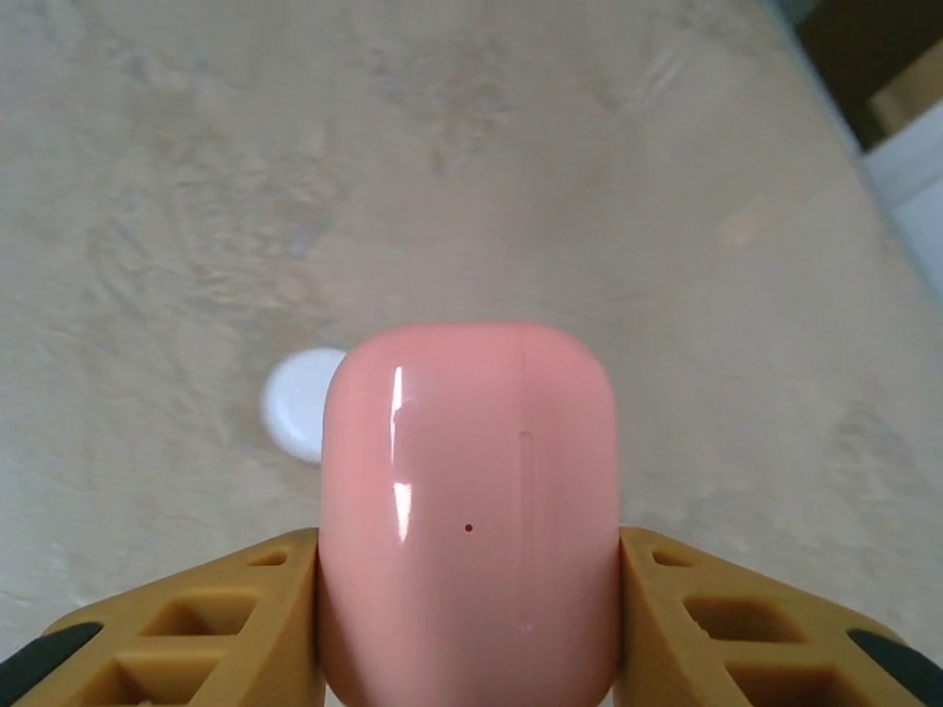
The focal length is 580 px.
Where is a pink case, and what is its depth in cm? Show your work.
Pixel: (469, 538)
Edge pixels: (323, 514), (618, 514)
Span in the image = 618 − 323 = 295 px
Physical span ≈ 4.2 cm
Depth = focal length × physical span ÷ span in the image = 580 × 4.2 ÷ 295 = 8.3 cm
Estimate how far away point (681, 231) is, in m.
0.394
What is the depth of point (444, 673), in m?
0.075
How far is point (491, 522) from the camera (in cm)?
7.8
